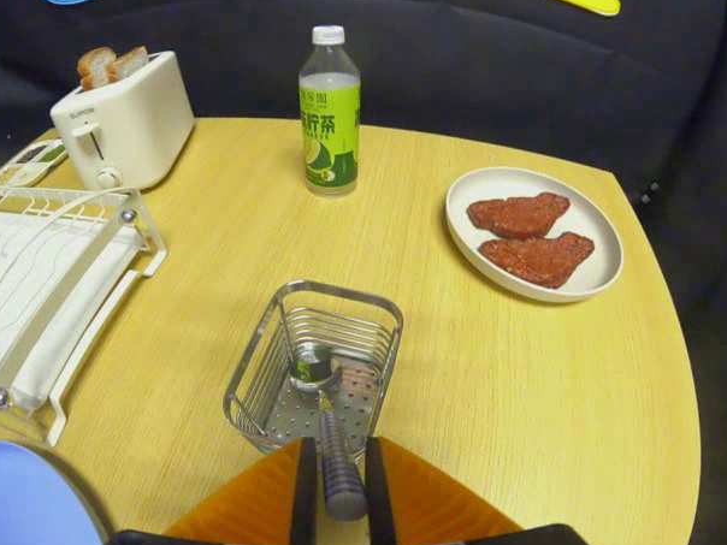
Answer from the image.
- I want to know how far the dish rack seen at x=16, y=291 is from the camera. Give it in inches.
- 12.4 inches
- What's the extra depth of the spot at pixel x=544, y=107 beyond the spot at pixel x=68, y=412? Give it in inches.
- 12.7 inches
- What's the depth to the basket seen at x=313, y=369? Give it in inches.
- 10.5 inches
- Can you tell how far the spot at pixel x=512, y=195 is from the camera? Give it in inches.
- 17.0 inches
